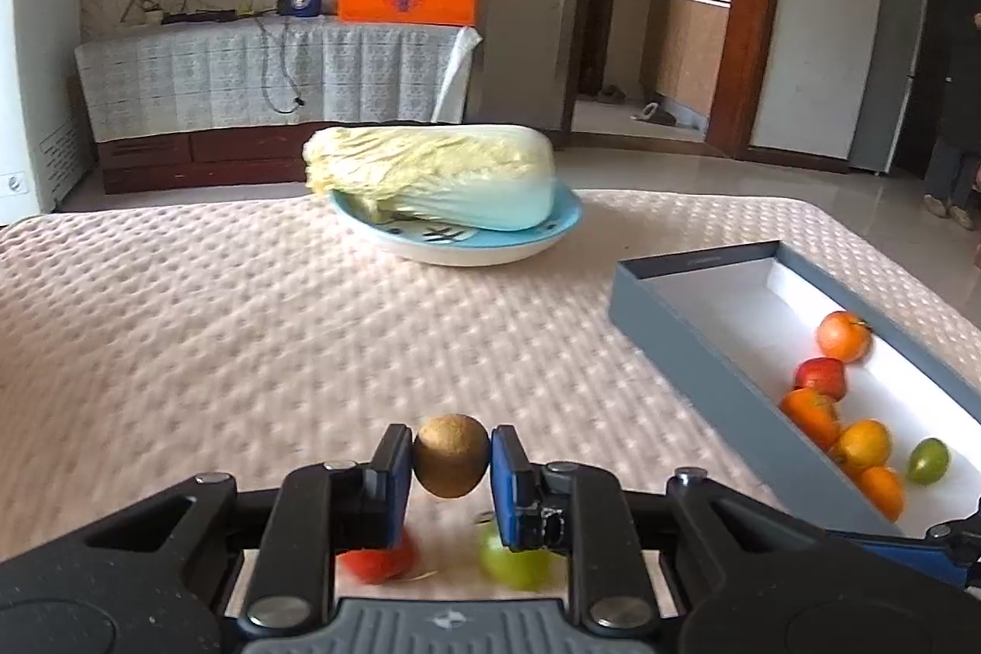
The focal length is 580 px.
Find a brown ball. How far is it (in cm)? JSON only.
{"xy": [451, 446], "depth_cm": 13.9}
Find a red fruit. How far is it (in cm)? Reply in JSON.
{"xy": [822, 372], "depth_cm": 28.9}
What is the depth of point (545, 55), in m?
2.090
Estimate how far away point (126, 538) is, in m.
0.076
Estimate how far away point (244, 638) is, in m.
0.055
